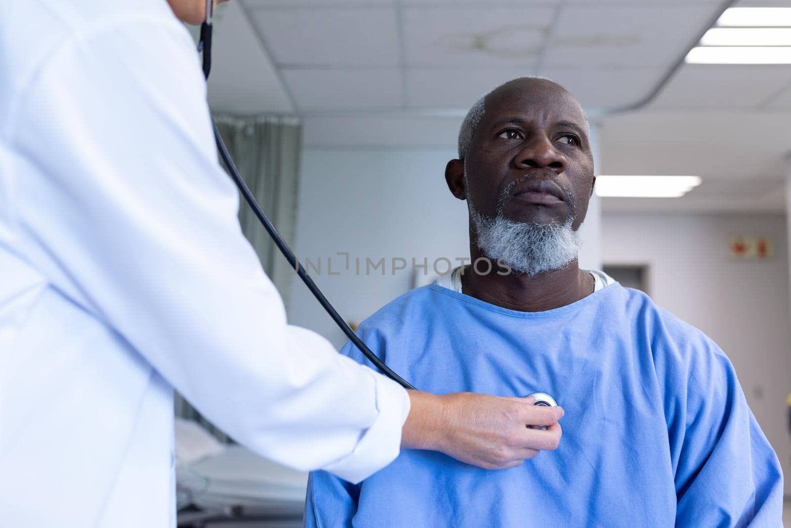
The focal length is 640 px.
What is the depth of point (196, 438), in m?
3.40
